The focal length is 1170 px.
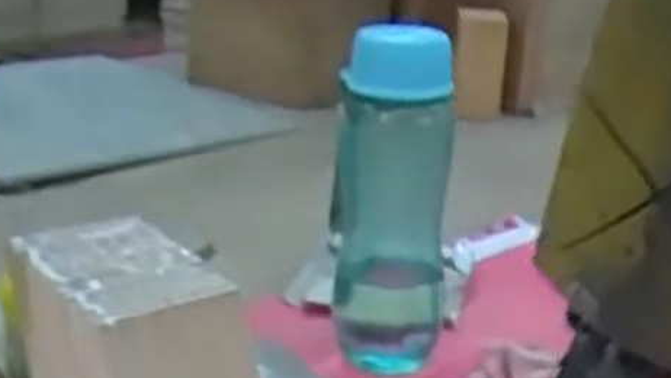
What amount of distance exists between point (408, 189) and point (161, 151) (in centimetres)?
50.7

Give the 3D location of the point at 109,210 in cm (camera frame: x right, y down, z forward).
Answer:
(-22.2, 2.1, 114.7)

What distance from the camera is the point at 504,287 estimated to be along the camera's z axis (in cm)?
96.1

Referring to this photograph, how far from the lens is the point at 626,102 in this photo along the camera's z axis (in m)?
0.27

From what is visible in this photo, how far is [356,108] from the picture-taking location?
0.78m

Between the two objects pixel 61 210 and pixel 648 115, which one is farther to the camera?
pixel 61 210

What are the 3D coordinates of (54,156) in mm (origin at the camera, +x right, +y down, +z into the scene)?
(-299, -35, 1242)

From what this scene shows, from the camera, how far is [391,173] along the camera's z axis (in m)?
0.83

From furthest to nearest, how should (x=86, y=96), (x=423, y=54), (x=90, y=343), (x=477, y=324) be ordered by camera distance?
(x=86, y=96) → (x=477, y=324) → (x=423, y=54) → (x=90, y=343)

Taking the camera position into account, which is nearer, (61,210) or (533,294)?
(533,294)

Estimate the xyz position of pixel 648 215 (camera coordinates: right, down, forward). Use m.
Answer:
(0.070, 0.006, 0.263)

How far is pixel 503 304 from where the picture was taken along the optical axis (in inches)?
36.12

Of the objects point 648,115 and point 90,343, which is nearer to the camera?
point 648,115

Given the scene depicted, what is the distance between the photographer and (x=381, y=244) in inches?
35.92

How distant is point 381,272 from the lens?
2.682ft

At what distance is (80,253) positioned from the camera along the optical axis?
65.3 cm

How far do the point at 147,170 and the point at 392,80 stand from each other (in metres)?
0.51

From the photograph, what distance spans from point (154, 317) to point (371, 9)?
3.725 ft

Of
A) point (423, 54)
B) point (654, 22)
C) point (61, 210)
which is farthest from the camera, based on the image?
point (61, 210)

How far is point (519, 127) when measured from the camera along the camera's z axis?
150.2 cm

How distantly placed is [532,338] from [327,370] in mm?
180

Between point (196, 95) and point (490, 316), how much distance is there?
2.087 feet

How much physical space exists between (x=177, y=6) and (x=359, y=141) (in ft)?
4.24
